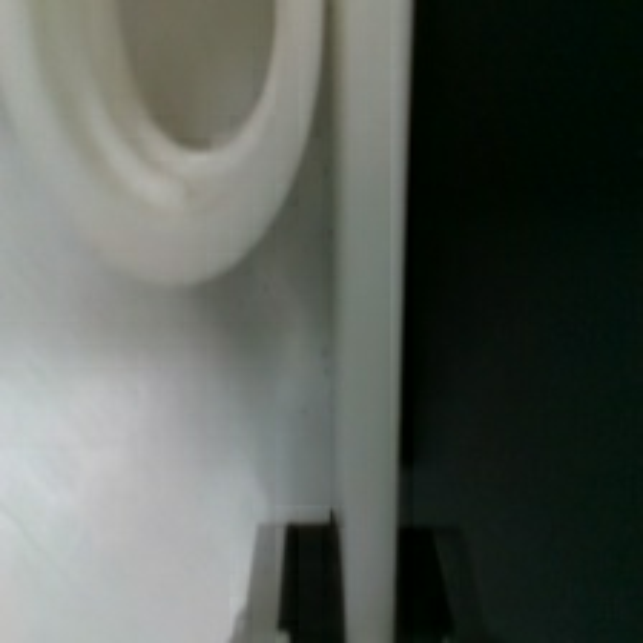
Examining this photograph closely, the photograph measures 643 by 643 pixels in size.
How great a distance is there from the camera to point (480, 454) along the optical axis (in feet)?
0.42

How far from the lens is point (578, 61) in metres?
0.11

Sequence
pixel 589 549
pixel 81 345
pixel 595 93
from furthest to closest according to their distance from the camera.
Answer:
pixel 589 549, pixel 595 93, pixel 81 345

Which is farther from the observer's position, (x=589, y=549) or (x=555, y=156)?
(x=589, y=549)

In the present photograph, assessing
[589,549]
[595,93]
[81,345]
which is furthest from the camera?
[589,549]

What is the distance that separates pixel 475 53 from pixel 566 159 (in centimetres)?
2.8

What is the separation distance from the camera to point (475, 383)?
0.403 ft

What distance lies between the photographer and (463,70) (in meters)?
0.11

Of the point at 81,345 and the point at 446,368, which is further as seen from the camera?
the point at 446,368

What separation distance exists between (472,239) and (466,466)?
0.04 meters

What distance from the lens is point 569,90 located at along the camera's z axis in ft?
0.36

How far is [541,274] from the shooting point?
118 mm

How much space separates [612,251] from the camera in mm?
118

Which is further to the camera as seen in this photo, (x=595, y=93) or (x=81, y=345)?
(x=595, y=93)

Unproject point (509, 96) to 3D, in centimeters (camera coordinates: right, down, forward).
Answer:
(4.4, -3.0, 10.9)

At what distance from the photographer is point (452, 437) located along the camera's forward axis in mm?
126

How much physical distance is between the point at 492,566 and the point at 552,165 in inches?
2.63

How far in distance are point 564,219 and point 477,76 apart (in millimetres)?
31

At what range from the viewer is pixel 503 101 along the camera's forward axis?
0.11m

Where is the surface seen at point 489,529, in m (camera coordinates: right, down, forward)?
(0.047, 0.035, 0.132)

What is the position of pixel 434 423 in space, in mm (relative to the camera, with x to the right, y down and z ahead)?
(30, 17, 124)
